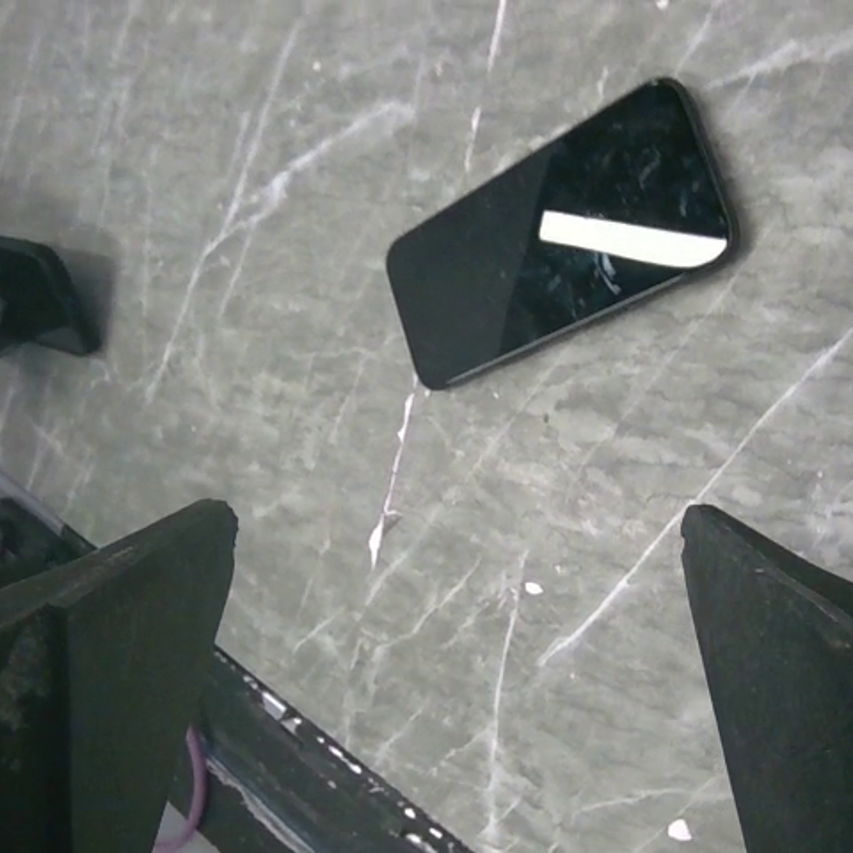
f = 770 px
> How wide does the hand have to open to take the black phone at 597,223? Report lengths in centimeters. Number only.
6.9
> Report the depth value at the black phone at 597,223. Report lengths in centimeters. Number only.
28.2
